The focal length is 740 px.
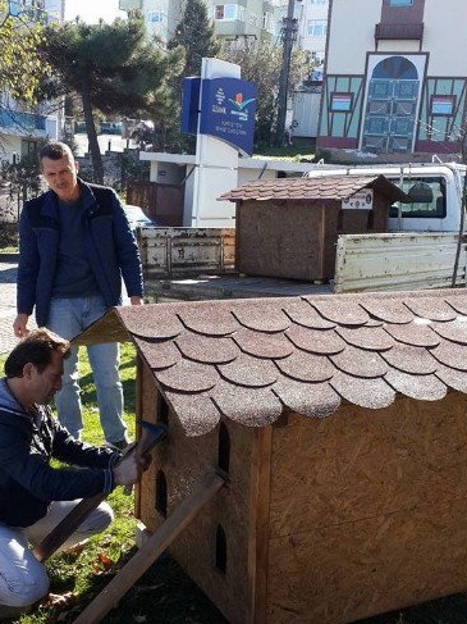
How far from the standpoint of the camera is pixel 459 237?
8205 mm

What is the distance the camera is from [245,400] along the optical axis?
240 cm

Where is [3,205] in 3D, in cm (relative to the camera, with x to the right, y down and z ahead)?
(-694, -319, 2244)

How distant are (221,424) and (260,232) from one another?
4.90m

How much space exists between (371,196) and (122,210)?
3.62 metres

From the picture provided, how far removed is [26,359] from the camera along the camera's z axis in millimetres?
3056

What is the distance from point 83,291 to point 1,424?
1.86 m

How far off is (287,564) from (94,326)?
1265mm

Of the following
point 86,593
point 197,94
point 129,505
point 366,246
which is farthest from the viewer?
point 197,94

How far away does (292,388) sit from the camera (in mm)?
2499

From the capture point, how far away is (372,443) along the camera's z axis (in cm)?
291

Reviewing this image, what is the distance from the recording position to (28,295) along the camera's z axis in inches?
187

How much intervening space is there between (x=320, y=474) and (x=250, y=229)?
5146 mm

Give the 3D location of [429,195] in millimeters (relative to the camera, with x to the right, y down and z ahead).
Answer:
(2387, -1417, 9048)

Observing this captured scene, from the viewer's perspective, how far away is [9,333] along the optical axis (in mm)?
9508

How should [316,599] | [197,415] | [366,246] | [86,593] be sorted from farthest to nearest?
[366,246] → [86,593] → [316,599] → [197,415]

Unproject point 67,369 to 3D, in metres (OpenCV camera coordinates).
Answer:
(-1.05, 0.37, 4.68)

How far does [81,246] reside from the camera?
184 inches

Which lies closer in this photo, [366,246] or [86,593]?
[86,593]

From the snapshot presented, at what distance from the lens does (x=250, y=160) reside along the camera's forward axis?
76.3 ft

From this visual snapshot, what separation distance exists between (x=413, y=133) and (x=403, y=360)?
36.3 m

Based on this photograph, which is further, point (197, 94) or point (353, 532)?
point (197, 94)

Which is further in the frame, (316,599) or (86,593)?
(86,593)
